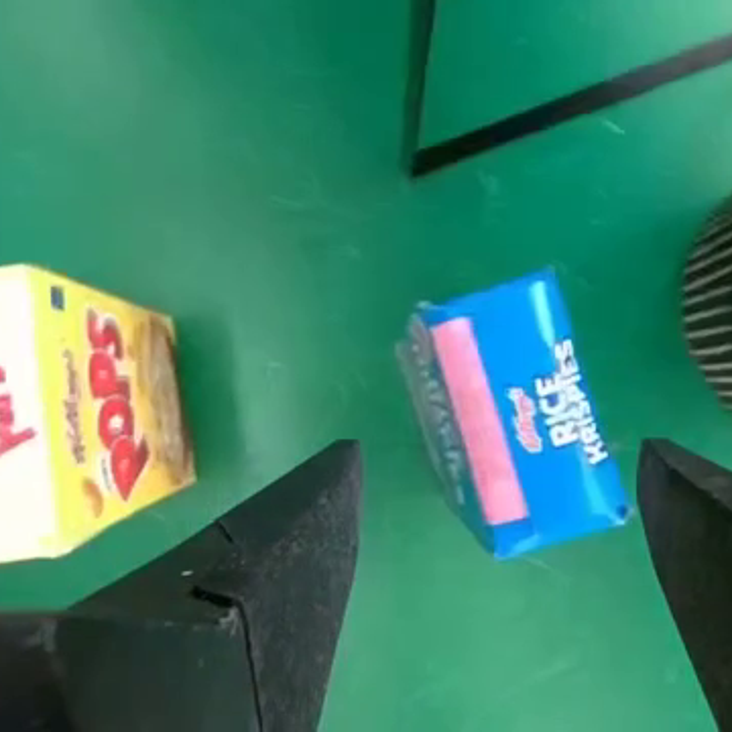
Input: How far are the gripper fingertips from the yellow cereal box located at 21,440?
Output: ~130 millimetres
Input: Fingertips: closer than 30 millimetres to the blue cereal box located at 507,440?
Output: nope
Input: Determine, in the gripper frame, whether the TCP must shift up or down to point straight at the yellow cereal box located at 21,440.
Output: down
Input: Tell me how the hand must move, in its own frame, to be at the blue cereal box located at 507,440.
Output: right by 3 millimetres, down by 26 millimetres and forward by 61 millimetres
